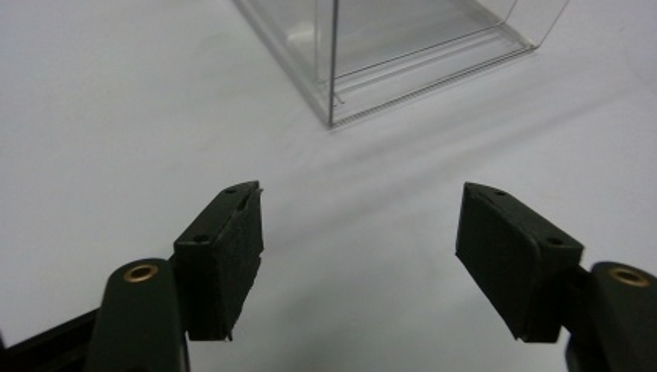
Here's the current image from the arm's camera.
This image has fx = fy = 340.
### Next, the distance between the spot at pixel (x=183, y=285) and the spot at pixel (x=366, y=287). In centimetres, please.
8.0

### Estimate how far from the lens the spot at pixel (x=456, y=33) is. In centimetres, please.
22.6

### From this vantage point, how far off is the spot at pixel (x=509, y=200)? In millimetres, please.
82

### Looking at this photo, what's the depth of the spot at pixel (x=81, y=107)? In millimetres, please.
177

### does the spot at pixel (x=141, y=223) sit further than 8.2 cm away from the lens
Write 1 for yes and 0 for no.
1

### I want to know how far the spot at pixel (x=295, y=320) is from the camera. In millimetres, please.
124

